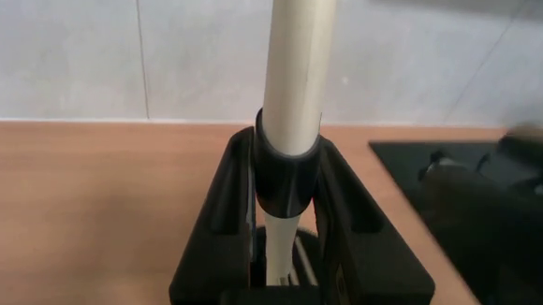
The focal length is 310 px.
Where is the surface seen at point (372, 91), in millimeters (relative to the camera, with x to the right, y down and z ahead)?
(259, -159, 788)

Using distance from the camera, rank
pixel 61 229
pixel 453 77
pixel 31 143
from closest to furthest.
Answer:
pixel 61 229 → pixel 31 143 → pixel 453 77

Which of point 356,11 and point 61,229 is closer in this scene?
point 61,229

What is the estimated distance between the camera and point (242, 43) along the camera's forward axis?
0.621m

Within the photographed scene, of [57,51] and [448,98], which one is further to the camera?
[448,98]

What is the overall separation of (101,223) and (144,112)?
30.8 centimetres

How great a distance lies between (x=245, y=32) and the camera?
1.987 feet

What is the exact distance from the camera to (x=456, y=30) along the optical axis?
635mm

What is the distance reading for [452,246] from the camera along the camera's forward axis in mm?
571

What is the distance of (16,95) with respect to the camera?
585 mm

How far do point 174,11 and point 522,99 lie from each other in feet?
2.819

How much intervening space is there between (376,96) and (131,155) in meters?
0.613

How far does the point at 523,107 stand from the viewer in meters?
0.806

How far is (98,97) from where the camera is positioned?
0.631 meters

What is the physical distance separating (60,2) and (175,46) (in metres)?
0.201

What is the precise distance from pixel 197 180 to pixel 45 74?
1.213ft

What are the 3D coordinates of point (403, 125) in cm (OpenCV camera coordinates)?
(38.4, -7.9, 89.2)

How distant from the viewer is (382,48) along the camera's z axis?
27.56 inches

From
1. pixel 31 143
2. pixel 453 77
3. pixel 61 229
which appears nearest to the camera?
pixel 61 229

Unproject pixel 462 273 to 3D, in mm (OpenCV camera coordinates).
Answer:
(333, 212, 530)

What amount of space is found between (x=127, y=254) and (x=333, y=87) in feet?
1.899

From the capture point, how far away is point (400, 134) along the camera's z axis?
0.847m

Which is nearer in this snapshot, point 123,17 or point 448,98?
point 123,17
